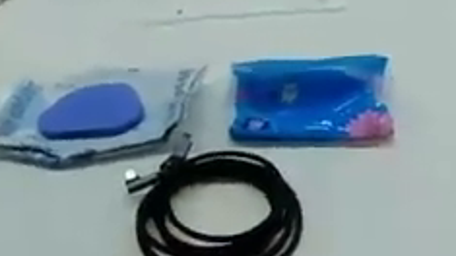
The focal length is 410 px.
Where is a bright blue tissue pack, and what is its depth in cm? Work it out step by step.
Position in the image: (288, 97)
Opposite edges: (235, 98), (383, 98)
Size in the image = 383 − 235 = 148 px
True size ≈ 12.3 cm
Distance = focal length × true size / size in the image = 410 × 12.3 / 148 = 34.1 cm
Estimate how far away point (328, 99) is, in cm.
32.1
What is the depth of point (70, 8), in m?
0.693
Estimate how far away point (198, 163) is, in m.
0.296
